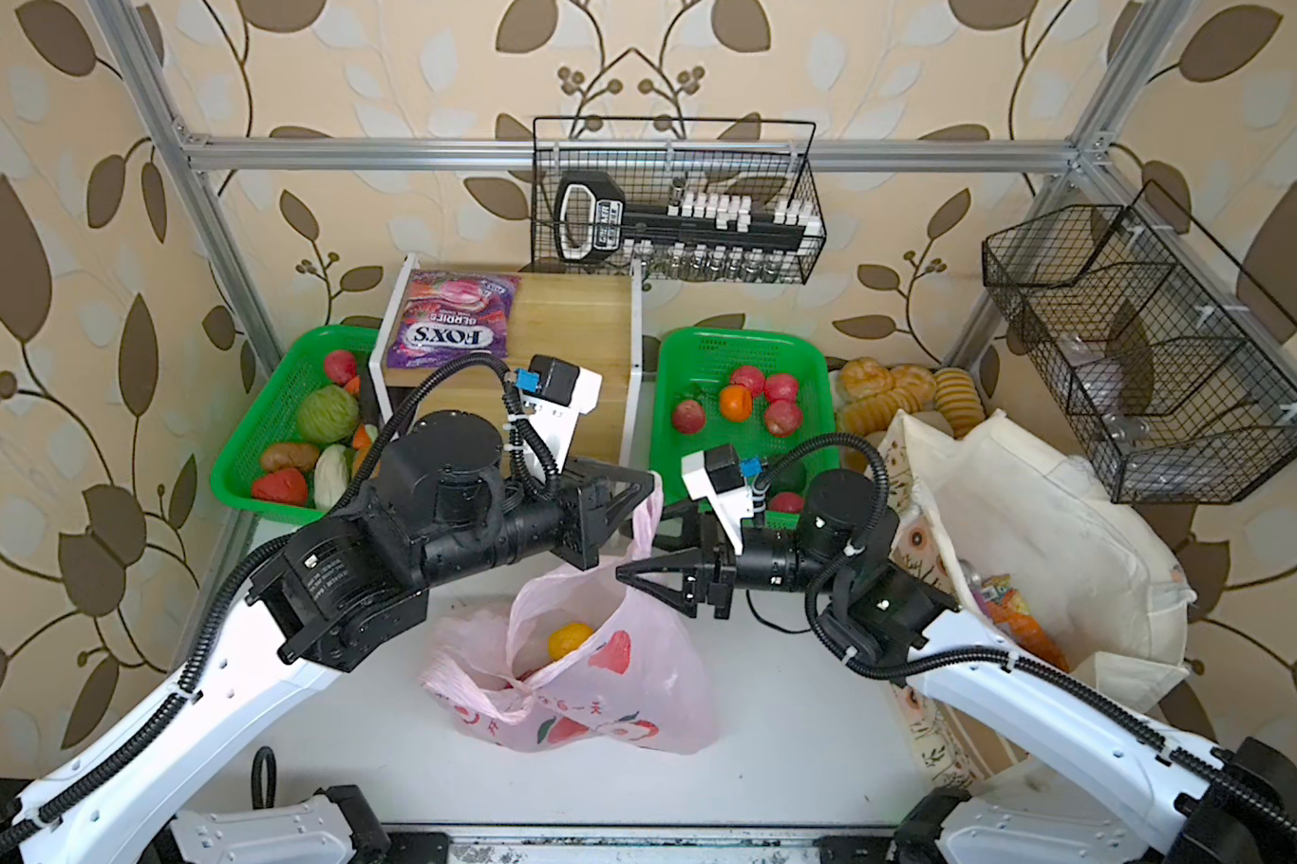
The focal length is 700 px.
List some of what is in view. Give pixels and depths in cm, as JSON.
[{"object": "white bread tray", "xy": [870, 391], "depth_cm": 115.0}]
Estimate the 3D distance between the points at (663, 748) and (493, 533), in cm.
45.5
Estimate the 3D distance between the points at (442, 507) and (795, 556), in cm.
33.3
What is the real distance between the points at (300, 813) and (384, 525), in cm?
34.6
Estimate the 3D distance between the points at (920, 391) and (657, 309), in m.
0.454
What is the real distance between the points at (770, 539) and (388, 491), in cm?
35.5
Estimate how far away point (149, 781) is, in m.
0.385
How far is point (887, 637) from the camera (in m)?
0.549
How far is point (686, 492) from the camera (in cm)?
58.3
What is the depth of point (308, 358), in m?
1.166
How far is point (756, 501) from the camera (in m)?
0.602
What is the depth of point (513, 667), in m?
0.697
